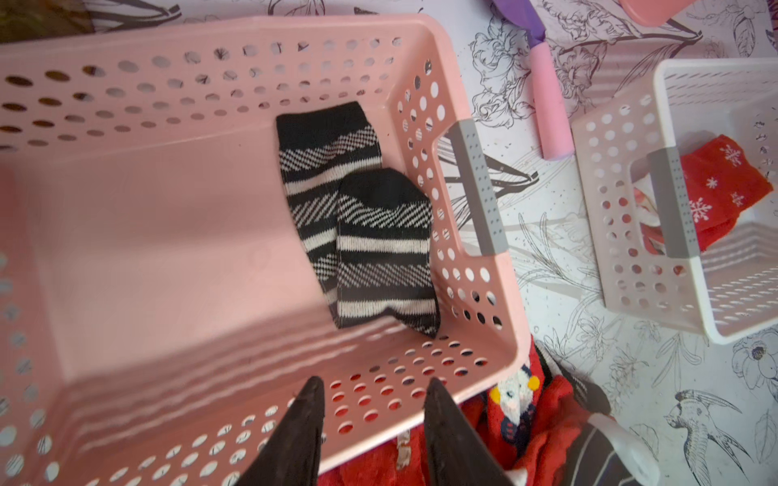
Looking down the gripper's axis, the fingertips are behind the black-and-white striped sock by 13.7 cm.
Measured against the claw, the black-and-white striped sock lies left.
